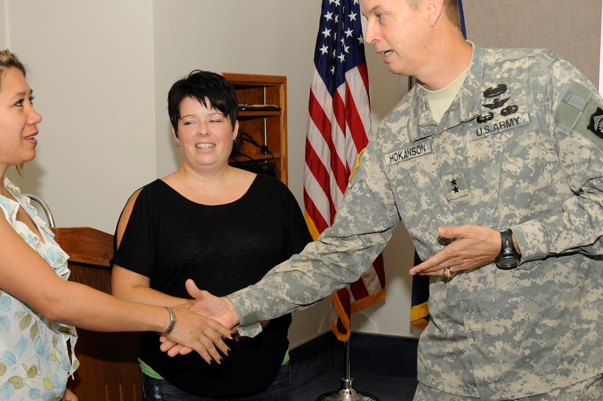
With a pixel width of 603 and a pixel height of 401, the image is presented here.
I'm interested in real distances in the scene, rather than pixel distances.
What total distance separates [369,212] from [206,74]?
72cm

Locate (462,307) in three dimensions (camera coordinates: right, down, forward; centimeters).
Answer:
(38, 26, 175)

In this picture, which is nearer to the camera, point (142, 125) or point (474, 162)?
point (474, 162)

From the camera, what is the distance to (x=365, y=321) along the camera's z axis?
4.66 meters

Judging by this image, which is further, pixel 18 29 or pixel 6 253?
pixel 18 29

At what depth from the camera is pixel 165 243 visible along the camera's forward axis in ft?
6.79

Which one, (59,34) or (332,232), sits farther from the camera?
(59,34)

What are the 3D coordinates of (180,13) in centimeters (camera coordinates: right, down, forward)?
(-54, -83, 323)

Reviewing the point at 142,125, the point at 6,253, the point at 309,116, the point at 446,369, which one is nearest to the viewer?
the point at 6,253

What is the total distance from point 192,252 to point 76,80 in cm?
150

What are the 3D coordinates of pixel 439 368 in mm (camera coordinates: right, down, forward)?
(340, 414, 1800)

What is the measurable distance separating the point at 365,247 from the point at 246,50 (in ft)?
6.67

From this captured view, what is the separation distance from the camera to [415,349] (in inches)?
178

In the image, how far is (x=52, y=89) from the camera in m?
3.26

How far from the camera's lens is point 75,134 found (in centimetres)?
323

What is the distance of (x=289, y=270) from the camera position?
204 centimetres

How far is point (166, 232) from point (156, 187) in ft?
0.50

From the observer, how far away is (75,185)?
3247 mm

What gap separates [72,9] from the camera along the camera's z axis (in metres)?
3.20

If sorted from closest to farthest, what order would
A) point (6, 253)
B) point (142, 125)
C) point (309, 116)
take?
point (6, 253) < point (142, 125) < point (309, 116)

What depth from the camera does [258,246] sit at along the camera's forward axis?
214 cm

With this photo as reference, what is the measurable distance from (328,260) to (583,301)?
0.66 m

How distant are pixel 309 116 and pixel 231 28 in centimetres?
63
